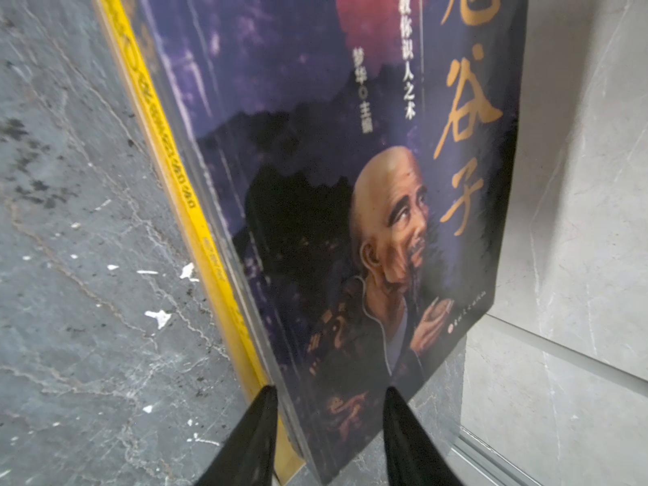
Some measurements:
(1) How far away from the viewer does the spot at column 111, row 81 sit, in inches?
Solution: 4.2 inches
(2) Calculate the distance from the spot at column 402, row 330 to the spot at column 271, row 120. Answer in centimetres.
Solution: 10.0 centimetres
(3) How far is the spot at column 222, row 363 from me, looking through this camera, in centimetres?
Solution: 16.3 centimetres
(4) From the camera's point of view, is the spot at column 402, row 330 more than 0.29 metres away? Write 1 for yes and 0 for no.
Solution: 0
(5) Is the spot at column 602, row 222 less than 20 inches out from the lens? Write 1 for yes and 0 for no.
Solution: 1
